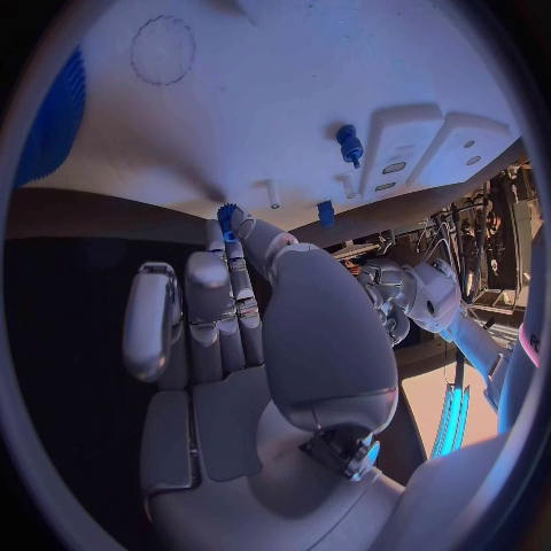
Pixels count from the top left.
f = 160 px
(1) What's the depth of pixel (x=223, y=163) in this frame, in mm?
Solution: That's 87 mm.
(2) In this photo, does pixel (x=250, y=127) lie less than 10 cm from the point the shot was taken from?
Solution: yep
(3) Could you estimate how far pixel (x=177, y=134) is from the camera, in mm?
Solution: Roughly 56 mm.
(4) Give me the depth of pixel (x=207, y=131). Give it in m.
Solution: Close to 0.061 m.
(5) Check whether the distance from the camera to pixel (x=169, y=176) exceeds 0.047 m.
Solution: yep
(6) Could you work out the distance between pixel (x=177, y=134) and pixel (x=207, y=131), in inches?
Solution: 0.6 in or so.
